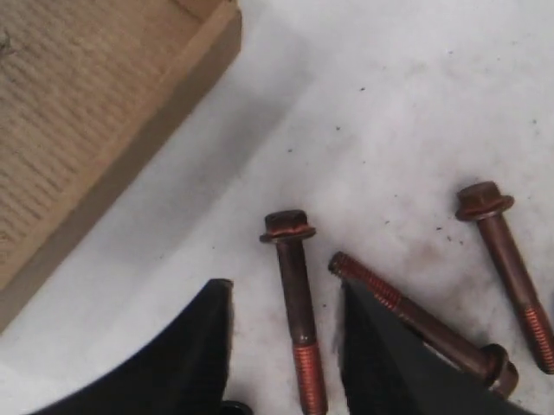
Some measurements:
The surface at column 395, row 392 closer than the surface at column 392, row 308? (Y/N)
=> Y
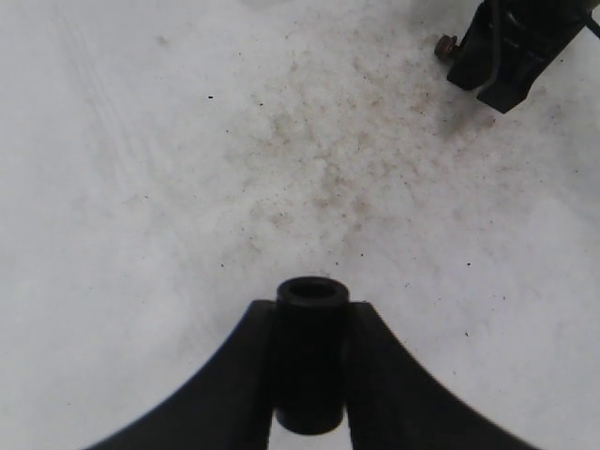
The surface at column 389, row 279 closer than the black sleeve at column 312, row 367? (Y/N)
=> N
